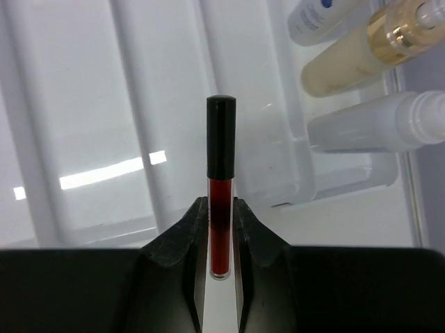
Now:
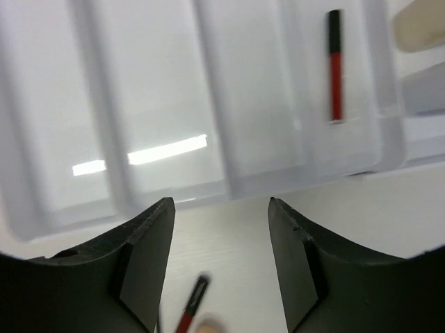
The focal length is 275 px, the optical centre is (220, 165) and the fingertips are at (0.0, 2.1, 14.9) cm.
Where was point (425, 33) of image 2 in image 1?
[325, 85]
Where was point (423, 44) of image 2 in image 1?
[324, 92]
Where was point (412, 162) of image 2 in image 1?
[322, 194]
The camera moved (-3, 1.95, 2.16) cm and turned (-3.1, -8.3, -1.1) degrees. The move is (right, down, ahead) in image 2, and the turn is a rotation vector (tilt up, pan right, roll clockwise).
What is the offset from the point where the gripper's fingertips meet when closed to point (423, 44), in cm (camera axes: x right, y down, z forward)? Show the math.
In image 1: (324, 92)
Lens distortion: small
With the camera's turn undone = (324, 92) rotated by (3.1, 8.3, 1.1) degrees = (376, 73)
Disparity in x = 376 - 423 = -47 px
Pixels from centre = 376 - 220 = 156 px
Depth = (focal length * move right - pixels from centre * move ahead) / disparity = (275 * (-3) - 156 * 2.16) / (-47) = (-825 - 336.96) / (-47) = -1161.96 / (-47) = 24.7 cm
Right of the camera ~ 18.6 cm
Down from the camera ~ -11.1 cm
From the fingertips = (right, down, depth) - fingertips = (18.6, -11.1, 24.7) - (0.0, 2.1, 14.9) = (18.6, -13.2, 9.8) cm
Would the fingertips close on that exact spot? no
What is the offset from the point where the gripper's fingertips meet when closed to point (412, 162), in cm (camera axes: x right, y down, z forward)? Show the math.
In image 1: (322, 194)
Lens distortion: small
With the camera's turn undone = (322, 194) rotated by (3.1, 8.3, 1.1) degrees = (369, 183)
Disparity in x = 369 - 412 = -43 px
Pixels from centre = 369 - 220 = 149 px
Depth = (focal length * move right - pixels from centre * move ahead) / disparity = (275 * (-3) - 149 * 2.16) / (-43) = (-825 - 321.84) / (-43) = -1146.84 / (-43) = 26.7 cm
Right of the camera ~ 19.0 cm
Down from the camera ~ -0.3 cm
From the fingertips = (right, down, depth) - fingertips = (19.0, -0.3, 26.7) - (0.0, 2.1, 14.9) = (19.0, -2.4, 11.8) cm
Would the fingertips close on that exact spot? no
